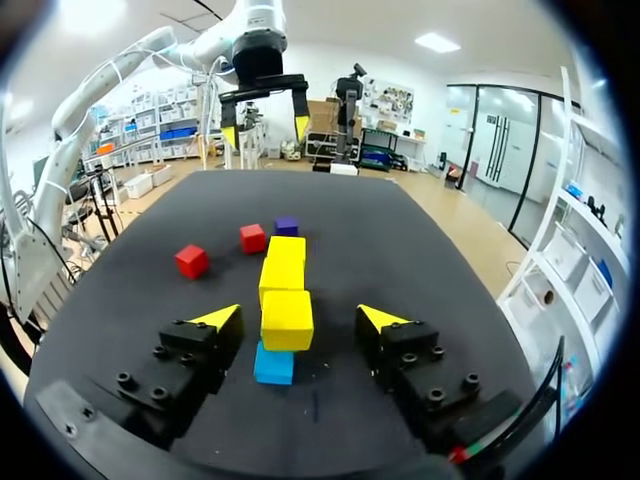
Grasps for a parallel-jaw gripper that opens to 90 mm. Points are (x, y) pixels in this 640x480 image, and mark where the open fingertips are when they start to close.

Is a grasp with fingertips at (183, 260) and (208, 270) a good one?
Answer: Yes

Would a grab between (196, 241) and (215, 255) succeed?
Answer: No

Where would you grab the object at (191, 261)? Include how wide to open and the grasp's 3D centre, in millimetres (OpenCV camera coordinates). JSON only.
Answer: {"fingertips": [[169, 275], [214, 253]], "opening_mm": 73, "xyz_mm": [-157, 42, 258]}

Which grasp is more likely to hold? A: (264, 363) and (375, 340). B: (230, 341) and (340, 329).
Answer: B

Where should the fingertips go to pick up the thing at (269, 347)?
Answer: [[249, 299], [316, 299]]

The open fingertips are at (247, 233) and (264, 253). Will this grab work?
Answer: Yes

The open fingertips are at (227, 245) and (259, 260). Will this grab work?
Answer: No

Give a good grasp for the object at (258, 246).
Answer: [[236, 248], [268, 239]]

